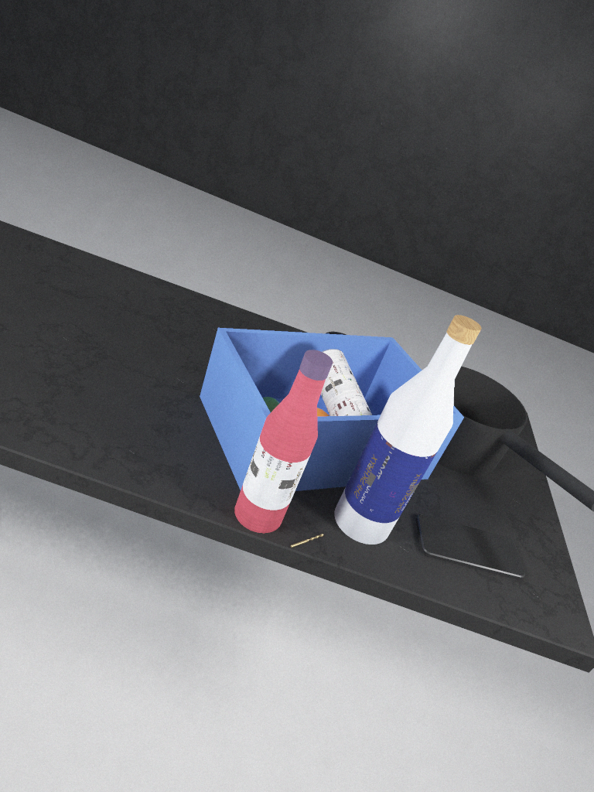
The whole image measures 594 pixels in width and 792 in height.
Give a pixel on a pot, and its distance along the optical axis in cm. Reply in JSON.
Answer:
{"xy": [491, 443], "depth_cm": 88.5}

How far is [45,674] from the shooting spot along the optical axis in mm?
1260

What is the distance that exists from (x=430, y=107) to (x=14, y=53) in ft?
9.323

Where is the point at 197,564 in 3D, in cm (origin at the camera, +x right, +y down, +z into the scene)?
(-26.9, 45.8, 160.2)

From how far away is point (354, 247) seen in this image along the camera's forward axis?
400.8cm

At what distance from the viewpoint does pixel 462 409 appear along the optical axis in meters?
1.042

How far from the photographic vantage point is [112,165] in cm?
398.2

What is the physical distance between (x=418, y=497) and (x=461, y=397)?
0.873ft

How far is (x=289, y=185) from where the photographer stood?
3.931m

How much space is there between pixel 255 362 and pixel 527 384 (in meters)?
2.666

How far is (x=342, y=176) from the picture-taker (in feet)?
12.500

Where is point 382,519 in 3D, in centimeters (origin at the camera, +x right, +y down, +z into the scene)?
(10.3, 14.8, 71.0)

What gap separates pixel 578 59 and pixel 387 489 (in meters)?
3.446

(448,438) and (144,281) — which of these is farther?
(144,281)

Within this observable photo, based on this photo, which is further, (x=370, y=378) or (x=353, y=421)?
(x=370, y=378)

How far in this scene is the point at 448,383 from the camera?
2.053 feet

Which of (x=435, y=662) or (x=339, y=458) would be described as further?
(x=435, y=662)

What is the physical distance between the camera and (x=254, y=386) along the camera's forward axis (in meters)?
0.721
